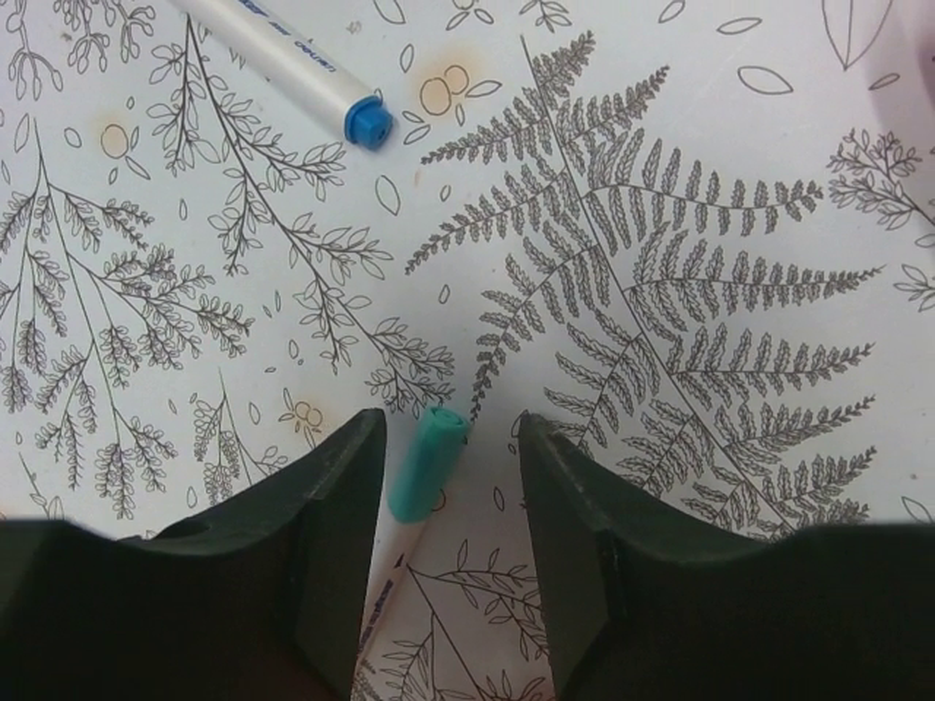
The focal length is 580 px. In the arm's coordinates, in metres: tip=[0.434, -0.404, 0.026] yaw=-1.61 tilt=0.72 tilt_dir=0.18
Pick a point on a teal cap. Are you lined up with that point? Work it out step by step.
Teal cap: at (433, 453)
Where the gripper would land if it went straight down: (453, 421)
Gap right in the image: about -0.006 m
Gap up in the image: about -0.008 m
Image right, in the arm's axes = (cos(yaw), sin(yaw)) = (cos(-1.61), sin(-1.61)) = (-0.039, -0.999)
Image up, in the arm's axes = (-sin(yaw), cos(yaw)) = (0.999, -0.039)
Move = gap right * image right + gap up * image up = -0.006 * (-0.039, -0.999) + (-0.008) * (0.999, -0.039) = (-0.008, 0.006) m
Target = tip + move = (0.434, -0.404) + (-0.008, 0.006) = (0.426, -0.398) m
Length of the move = sqrt((-0.008)^2 + 0.006^2) = 0.010 m
Lined up (within 0.02 m)? 0.010 < 0.02, so yes
